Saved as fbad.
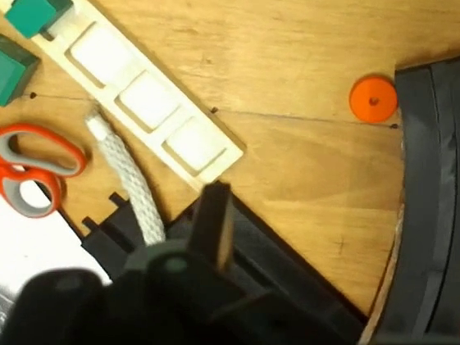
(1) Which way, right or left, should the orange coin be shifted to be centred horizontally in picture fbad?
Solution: left
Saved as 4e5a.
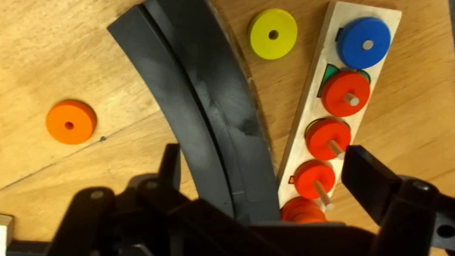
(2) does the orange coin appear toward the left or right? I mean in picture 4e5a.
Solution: left
